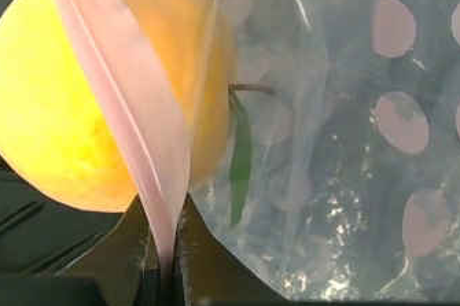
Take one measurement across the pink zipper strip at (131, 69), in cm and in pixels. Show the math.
Physical span ≈ 1.6 cm
Opposite edges: (91, 85), (159, 58)
Span in the image = √((159 - 91)² + (85 - 58)²) = 73 px
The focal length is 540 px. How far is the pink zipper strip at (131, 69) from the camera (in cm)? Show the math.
Distance = focal length · physical span / span in the image = 540 · 1.6 / 73 = 11.8 cm
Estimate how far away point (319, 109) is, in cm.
28.9
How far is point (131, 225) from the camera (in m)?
0.111
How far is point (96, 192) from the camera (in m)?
0.138
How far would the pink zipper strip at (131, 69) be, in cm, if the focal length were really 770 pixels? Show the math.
Distance = focal length · physical span / span in the image = 770 · 1.6 / 73 = 16.9 cm
